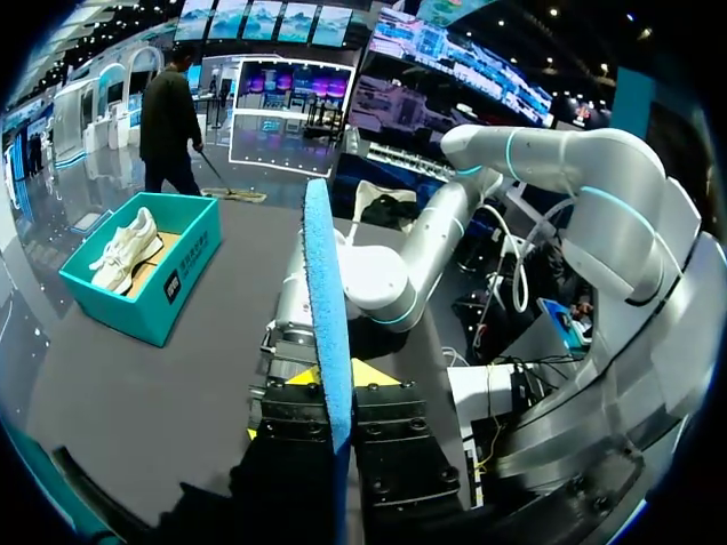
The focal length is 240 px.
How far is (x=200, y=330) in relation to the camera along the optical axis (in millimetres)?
403

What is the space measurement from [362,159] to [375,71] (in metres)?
0.902

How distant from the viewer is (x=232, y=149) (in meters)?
3.590

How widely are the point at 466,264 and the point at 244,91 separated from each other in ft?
18.922

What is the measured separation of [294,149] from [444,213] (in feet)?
14.437

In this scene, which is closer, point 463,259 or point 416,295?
point 416,295

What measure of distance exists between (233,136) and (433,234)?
5335mm

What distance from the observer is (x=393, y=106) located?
72.15 inches

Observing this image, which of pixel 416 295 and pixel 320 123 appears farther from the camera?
pixel 320 123

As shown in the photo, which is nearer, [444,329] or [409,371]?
[409,371]

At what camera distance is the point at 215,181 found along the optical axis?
265.6cm

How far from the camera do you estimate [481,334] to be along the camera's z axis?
1.511m

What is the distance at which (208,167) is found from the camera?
295.0cm

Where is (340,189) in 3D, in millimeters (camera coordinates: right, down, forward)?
(-196, -711, 1973)

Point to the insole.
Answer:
(326, 295)

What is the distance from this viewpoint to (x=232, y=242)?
626mm

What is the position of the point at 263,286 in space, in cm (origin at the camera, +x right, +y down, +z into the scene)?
(-23.9, 3.3, 54.4)

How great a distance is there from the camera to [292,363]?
274 millimetres
